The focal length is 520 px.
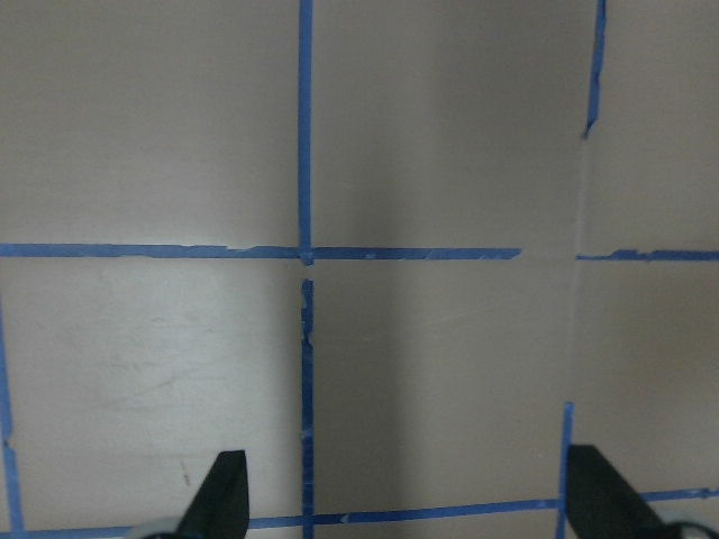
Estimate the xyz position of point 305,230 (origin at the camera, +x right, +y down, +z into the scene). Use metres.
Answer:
(-0.047, -0.034, 0.427)

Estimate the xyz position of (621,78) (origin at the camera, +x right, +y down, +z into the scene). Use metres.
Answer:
(0.222, -0.166, 0.446)

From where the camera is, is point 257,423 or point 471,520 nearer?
point 257,423

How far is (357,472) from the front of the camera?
1.532 feet

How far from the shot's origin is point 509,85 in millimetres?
432

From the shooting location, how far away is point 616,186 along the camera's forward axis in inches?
18.13

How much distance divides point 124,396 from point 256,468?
0.417ft

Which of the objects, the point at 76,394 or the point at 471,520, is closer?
the point at 76,394

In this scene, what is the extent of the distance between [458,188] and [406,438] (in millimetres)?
227

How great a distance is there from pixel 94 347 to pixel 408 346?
0.845ft

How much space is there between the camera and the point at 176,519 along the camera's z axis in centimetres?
45.1

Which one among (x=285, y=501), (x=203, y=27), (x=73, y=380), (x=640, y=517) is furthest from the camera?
(x=285, y=501)

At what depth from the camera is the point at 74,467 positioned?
43.2cm

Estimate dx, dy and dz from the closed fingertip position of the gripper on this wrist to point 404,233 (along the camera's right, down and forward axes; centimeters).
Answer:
(2.3, -9.0, 27.9)

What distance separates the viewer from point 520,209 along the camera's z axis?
0.451 meters

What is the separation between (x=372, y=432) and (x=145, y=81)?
0.342m

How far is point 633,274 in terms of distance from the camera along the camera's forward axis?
1.562ft

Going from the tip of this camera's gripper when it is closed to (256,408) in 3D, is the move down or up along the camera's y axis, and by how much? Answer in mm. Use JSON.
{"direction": "down", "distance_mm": 59}

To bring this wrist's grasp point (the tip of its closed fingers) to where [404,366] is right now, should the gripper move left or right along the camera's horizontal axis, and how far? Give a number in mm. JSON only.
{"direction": "right", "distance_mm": 25}

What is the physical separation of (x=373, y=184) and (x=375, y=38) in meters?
0.114

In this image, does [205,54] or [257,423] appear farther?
[257,423]

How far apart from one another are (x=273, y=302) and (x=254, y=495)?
174mm

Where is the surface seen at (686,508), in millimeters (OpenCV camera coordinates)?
(327, 239, 523)

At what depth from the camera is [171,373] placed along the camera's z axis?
430 mm

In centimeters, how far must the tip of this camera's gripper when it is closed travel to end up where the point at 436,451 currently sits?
33.7

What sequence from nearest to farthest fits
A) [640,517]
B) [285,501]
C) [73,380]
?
[640,517] < [73,380] < [285,501]

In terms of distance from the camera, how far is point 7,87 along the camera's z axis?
0.379m
